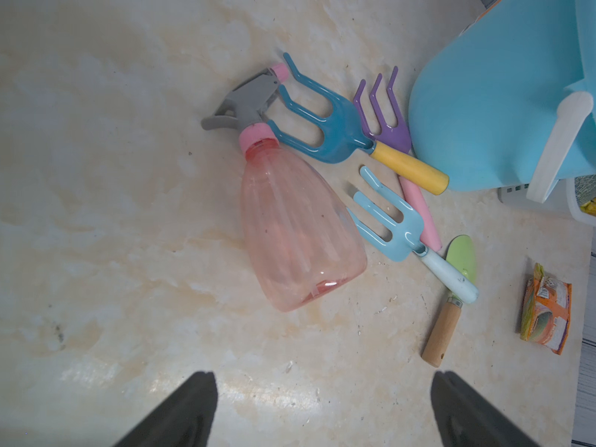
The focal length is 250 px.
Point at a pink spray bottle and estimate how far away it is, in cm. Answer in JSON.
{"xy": [304, 243], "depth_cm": 16.5}
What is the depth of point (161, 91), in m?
0.194
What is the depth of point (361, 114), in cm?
27.4
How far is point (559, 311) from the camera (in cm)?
45.2
